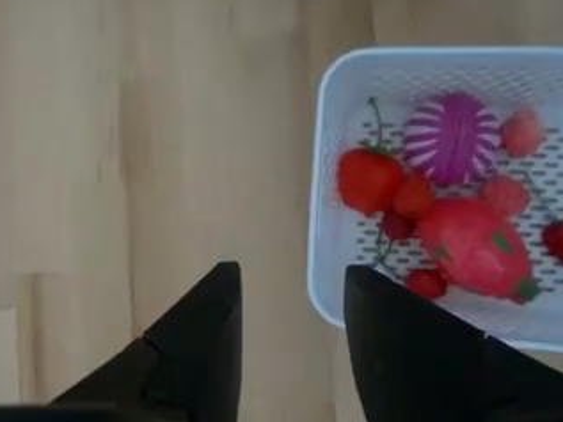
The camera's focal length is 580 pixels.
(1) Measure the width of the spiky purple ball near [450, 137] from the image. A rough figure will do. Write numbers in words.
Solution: fifty-four millimetres
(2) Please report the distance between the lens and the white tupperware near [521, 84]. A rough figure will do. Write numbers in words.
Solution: three hundred twenty-eight millimetres
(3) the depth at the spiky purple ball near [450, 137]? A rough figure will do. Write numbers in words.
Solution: three hundred thirty-six millimetres
